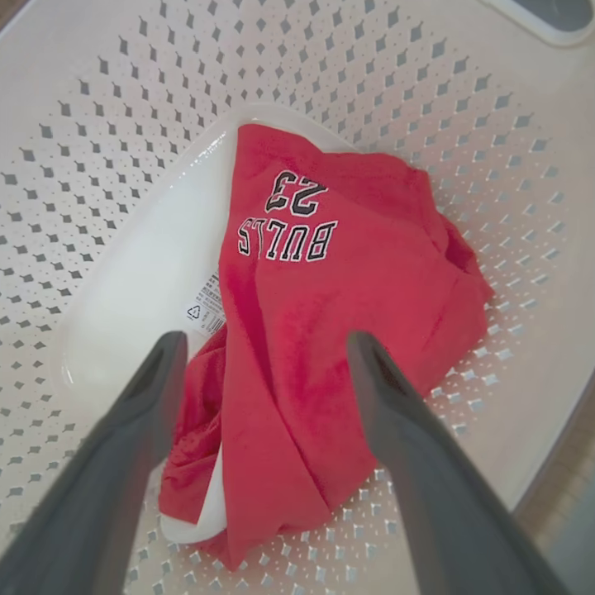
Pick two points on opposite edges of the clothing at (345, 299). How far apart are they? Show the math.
Actual size: about 21.4 cm
Edge pixels: (295, 530), (378, 154)
Size in pixels = sqrt((378 - 295)^2 + (530 - 154)^2) = 385 px
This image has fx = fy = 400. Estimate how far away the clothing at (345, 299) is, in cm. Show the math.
Distance = focal length * actual size / size in pixels = 400 * 21.4 / 385 = 22.2 cm
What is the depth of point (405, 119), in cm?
21.7
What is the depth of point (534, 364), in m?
0.162
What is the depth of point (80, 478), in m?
0.060
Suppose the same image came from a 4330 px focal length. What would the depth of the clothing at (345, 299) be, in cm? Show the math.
Distance = focal length * actual size / size in pixels = 4330 * 21.4 / 385 = 240.7 cm
